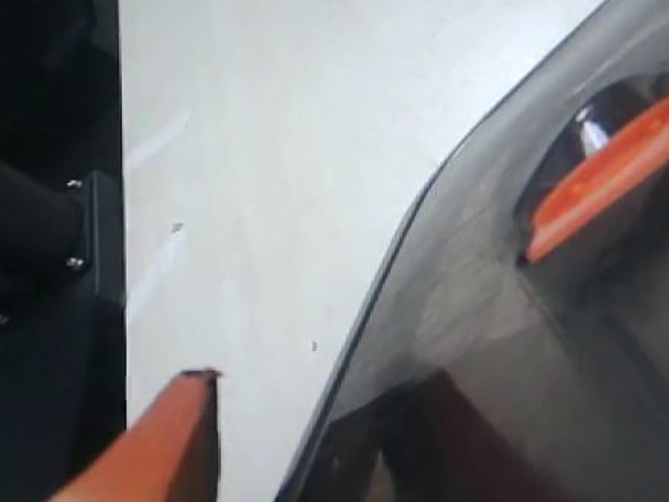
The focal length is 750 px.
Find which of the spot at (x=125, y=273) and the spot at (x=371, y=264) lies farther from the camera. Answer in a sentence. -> The spot at (x=125, y=273) is the farther one.
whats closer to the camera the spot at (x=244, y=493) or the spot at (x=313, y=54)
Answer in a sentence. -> It's the spot at (x=244, y=493).
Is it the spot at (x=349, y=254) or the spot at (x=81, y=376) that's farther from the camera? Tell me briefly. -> the spot at (x=81, y=376)
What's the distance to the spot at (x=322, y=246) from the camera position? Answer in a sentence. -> I'd estimate 39.5 cm.
